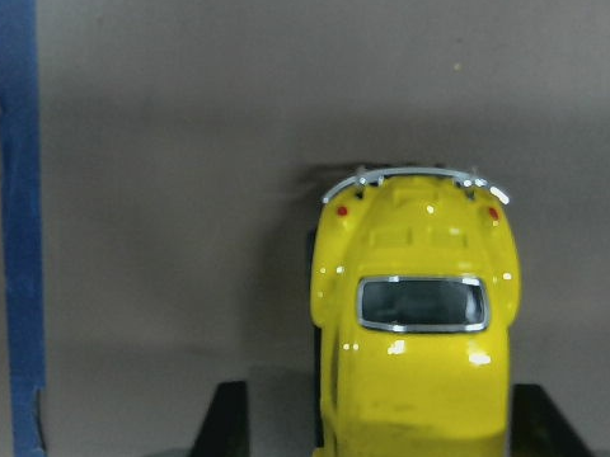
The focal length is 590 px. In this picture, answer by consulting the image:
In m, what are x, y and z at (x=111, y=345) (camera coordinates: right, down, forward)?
(-0.053, 0.032, 0.167)

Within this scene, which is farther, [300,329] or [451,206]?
[300,329]

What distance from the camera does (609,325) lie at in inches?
6.08

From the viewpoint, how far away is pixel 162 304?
0.16 m

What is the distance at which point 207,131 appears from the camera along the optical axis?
0.477 ft

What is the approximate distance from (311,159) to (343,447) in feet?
0.22

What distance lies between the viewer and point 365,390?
0.12 metres

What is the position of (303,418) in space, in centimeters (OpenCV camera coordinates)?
(0.0, 5.4, 17.0)

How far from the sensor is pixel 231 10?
0.14m

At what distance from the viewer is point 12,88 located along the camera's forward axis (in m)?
0.14

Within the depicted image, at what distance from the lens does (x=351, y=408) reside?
0.13m

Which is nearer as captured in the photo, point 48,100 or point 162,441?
point 48,100

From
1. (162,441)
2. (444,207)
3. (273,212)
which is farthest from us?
(162,441)

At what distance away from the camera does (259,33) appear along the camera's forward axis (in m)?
0.14

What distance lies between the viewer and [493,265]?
12.9 cm

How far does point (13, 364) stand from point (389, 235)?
0.375ft

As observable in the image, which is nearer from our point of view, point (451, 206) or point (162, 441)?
point (451, 206)

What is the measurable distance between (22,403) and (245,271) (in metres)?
0.08

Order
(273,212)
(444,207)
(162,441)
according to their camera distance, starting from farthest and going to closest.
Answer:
1. (162,441)
2. (273,212)
3. (444,207)

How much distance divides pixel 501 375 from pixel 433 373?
0.047 feet

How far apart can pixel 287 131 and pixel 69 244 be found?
0.07 metres

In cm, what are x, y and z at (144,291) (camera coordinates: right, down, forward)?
(-4.3, 1.7, 16.1)

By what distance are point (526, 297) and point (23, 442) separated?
149 mm
